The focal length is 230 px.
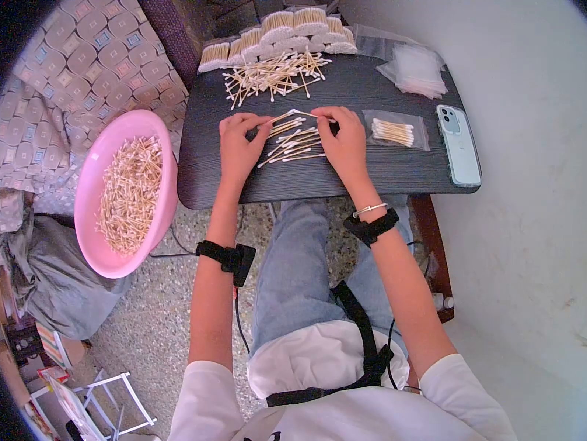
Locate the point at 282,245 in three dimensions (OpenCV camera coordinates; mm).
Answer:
(-27, 60, 536)

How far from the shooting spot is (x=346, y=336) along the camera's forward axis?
0.36m

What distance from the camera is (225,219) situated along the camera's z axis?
0.32m

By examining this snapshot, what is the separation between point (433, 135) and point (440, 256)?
1.734 feet

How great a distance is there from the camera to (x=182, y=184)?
1.227ft

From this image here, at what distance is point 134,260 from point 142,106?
383mm

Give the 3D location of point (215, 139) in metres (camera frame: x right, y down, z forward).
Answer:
(-0.141, -0.145, 0.372)

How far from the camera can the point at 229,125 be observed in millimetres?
335

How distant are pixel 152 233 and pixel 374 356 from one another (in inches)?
17.34

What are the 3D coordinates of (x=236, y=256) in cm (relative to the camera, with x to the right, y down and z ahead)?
(-8.7, 5.3, 33.4)

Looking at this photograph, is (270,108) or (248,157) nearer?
(248,157)

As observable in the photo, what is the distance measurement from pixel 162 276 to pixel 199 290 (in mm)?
752

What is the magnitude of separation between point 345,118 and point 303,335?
1.221 ft

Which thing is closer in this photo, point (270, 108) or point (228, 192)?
point (228, 192)

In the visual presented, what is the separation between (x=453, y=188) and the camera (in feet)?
1.08

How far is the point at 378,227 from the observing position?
0.30 metres

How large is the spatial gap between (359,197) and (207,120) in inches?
12.21

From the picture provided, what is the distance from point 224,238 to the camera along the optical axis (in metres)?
0.31

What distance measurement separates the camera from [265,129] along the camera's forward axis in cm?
33.9

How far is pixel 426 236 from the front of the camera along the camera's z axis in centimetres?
74.6
